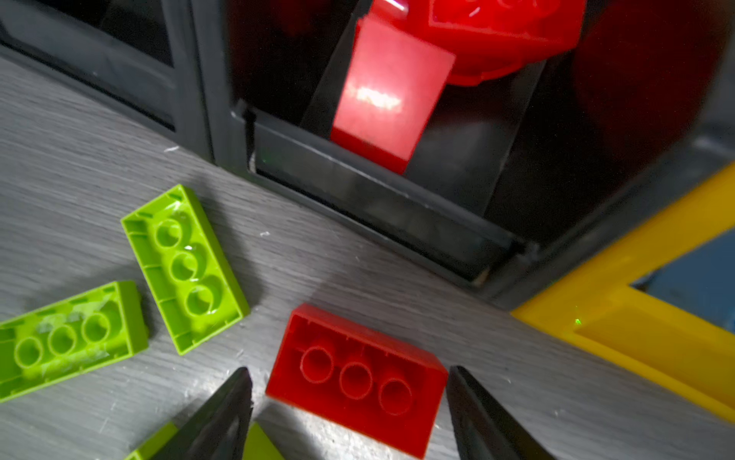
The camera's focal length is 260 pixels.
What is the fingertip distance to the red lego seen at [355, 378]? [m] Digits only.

0.011

